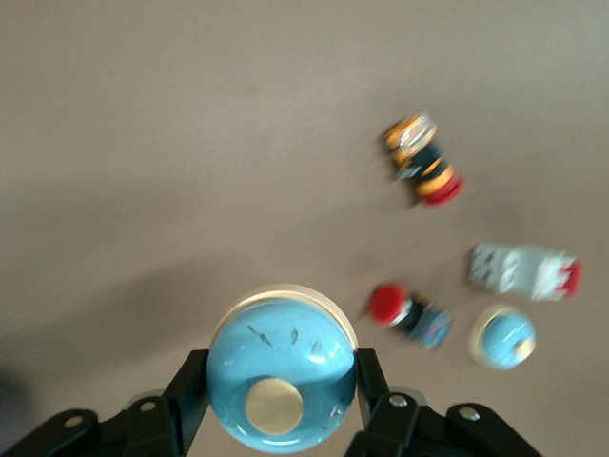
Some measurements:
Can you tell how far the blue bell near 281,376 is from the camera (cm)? That's 12.4 cm.
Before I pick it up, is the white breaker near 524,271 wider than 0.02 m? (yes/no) Yes
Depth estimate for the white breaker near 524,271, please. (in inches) Maybe 13.6 in.
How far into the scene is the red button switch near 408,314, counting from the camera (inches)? Estimated at 13.3 in.
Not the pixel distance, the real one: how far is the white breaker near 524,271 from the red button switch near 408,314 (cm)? Close to 11.9 cm.
